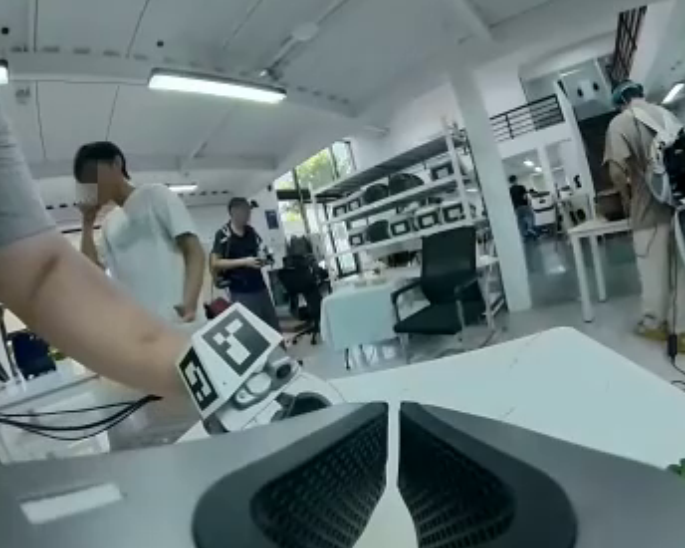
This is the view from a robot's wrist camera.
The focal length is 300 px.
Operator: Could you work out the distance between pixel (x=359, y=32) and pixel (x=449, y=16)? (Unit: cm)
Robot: ~87.1 cm.
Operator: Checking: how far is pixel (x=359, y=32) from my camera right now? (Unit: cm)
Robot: ~229.6 cm.
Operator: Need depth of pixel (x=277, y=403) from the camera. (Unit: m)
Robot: ~0.285 m.
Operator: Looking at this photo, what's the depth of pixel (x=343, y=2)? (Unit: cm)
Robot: ~188.9 cm.
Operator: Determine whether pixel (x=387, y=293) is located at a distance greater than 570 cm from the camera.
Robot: No.
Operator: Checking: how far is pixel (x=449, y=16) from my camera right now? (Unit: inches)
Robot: ~84.0 in.
